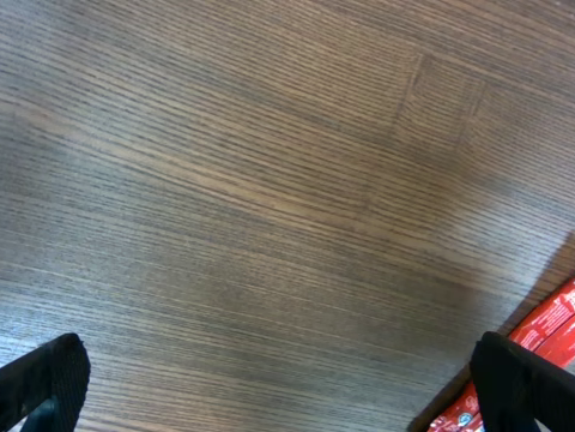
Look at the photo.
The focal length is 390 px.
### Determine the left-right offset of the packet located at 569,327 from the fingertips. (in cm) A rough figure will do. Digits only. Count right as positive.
16

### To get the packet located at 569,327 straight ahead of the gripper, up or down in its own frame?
down

